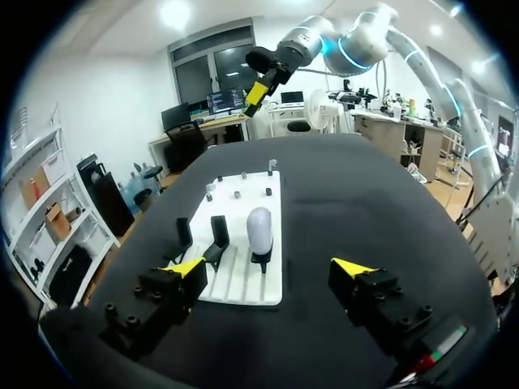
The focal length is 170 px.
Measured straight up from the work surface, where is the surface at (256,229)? Approx. 5.7 cm
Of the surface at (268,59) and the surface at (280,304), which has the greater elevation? The surface at (268,59)
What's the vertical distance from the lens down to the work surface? Approx. 17.6 cm
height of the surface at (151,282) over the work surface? Approx. 11.9 cm
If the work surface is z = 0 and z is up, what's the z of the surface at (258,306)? Approx. 0.0 cm
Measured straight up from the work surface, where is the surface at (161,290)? Approx. 11.6 cm
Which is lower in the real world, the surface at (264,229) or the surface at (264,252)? The surface at (264,252)
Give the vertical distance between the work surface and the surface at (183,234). Approx. 2.9 cm
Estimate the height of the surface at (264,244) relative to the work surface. Approx. 4.1 cm
